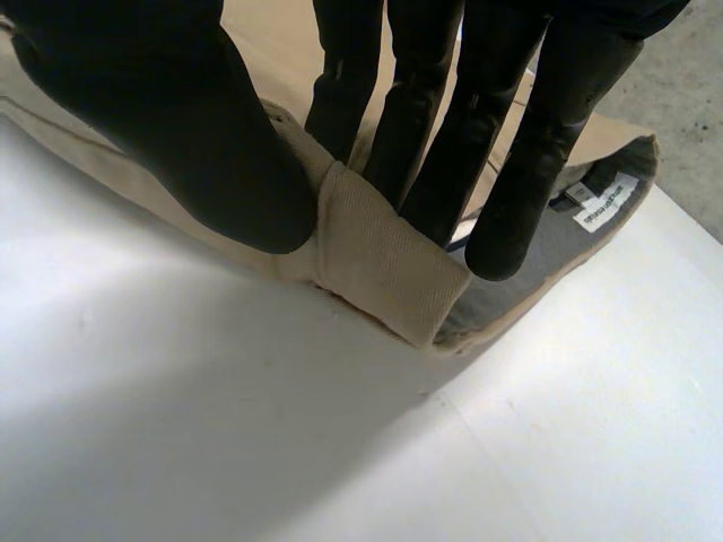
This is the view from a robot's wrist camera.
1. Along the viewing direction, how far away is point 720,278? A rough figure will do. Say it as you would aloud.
forty-eight centimetres
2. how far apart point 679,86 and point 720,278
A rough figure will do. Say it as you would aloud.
twenty-three centimetres
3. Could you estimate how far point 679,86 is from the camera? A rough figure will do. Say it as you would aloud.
fifty-three centimetres
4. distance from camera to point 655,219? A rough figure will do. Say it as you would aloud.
fifty centimetres
